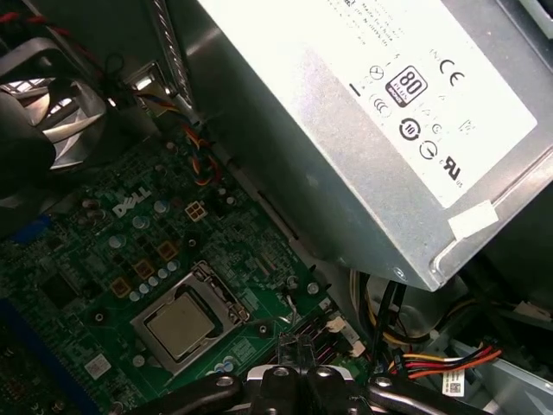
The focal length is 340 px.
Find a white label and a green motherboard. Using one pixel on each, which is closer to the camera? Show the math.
White label: pixel (406, 60), depth ≈ 10.2 cm
Green motherboard: pixel (125, 238), depth ≈ 22.5 cm
Comparison: 10.2 < 22.5
Answer: white label
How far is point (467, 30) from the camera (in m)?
0.106
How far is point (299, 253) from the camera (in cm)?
24.7
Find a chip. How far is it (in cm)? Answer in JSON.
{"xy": [119, 287], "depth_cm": 21.6}
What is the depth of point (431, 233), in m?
0.100
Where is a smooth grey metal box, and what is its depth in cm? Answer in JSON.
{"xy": [279, 110], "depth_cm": 10.2}
